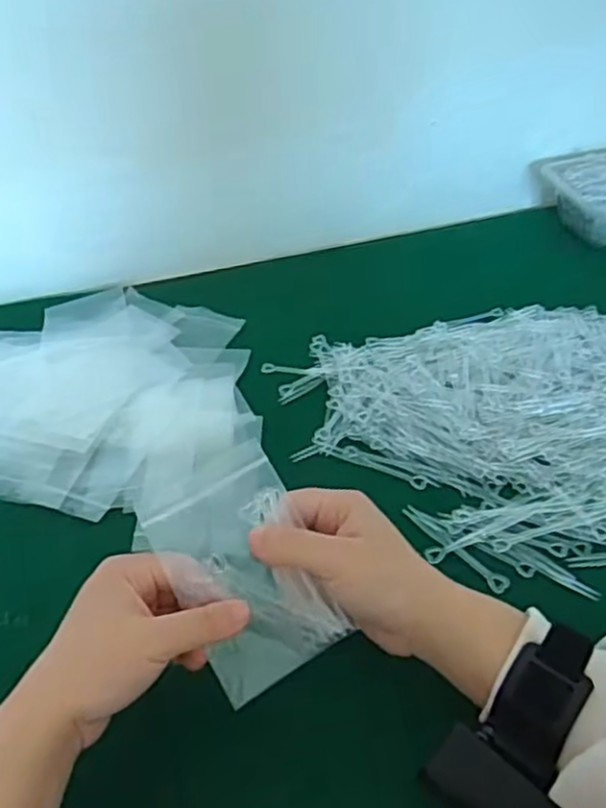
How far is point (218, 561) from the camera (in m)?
0.394
